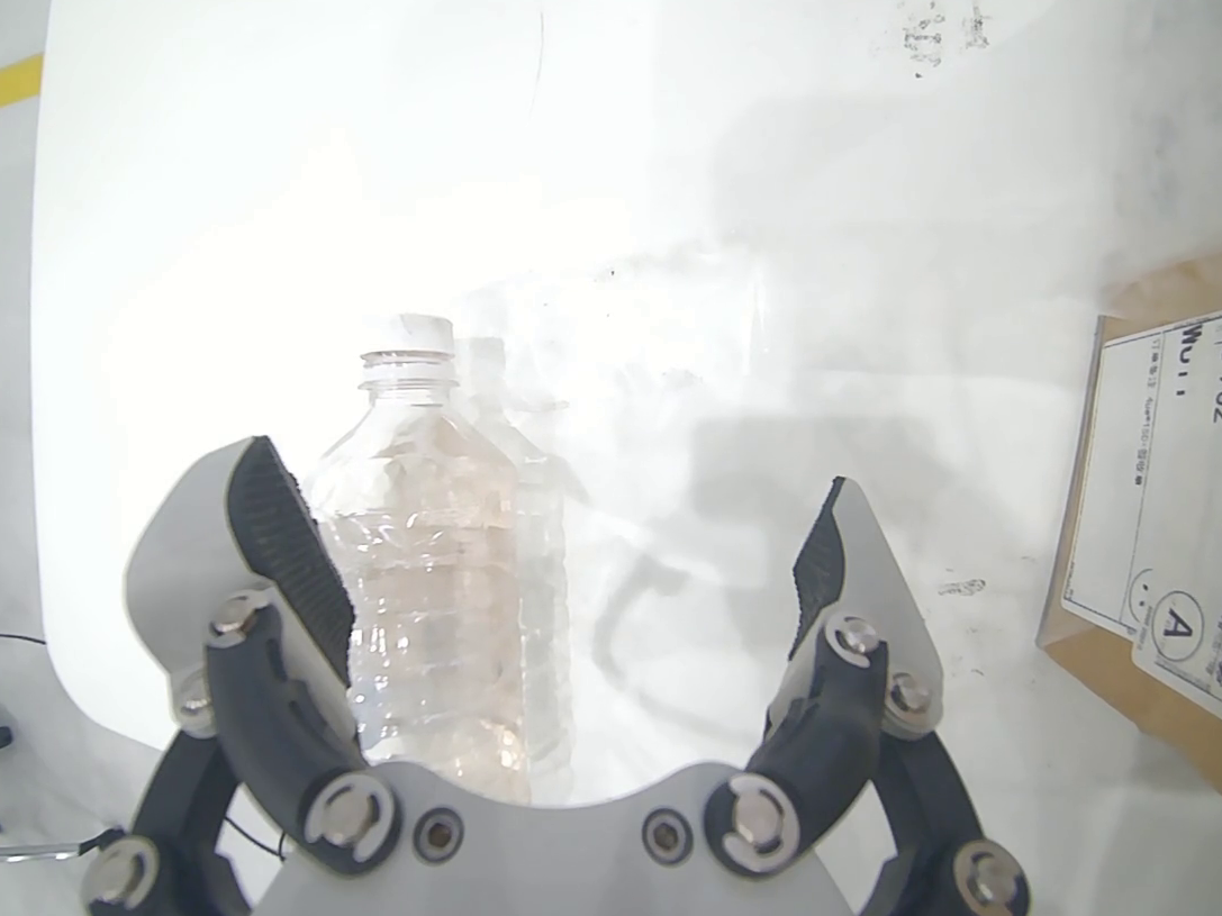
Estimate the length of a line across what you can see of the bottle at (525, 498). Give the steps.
Actual span ≈ 16.3 cm
Opposite edges: (498, 339), (570, 760)
Apparent span = √((570 - 498)² + (760 - 339)²) = 427 px
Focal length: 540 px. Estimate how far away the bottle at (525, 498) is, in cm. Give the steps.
Depth = focal length · actual span / apparent span = 540 · 16.3 / 427 = 20.6 cm
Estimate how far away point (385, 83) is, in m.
0.199
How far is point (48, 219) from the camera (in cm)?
25.8
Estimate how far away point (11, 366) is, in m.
1.182
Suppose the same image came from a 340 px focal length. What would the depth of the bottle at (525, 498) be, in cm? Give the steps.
Depth = focal length · actual span / apparent span = 340 · 16.3 / 427 = 13.0 cm
